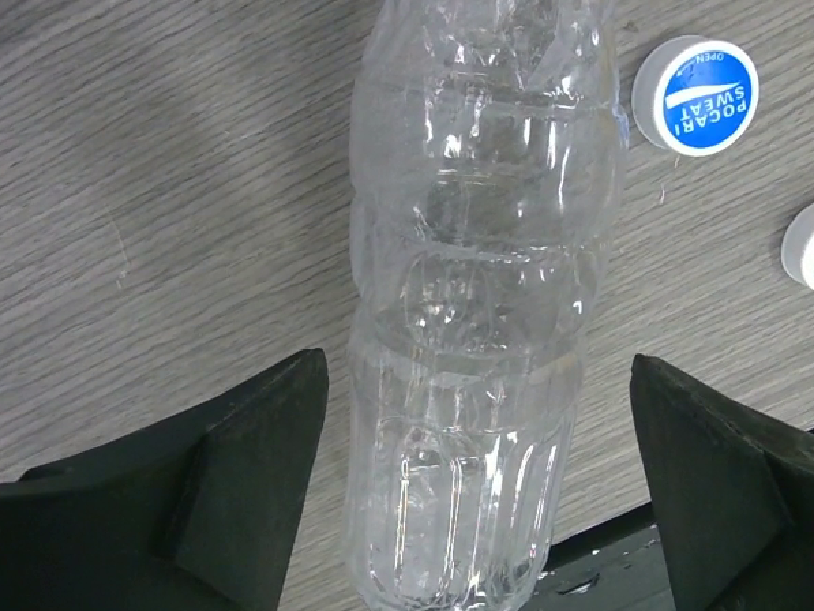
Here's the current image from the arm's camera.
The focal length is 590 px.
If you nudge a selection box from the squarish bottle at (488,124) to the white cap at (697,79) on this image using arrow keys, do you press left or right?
Right.
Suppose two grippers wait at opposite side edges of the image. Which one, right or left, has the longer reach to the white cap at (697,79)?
Left.
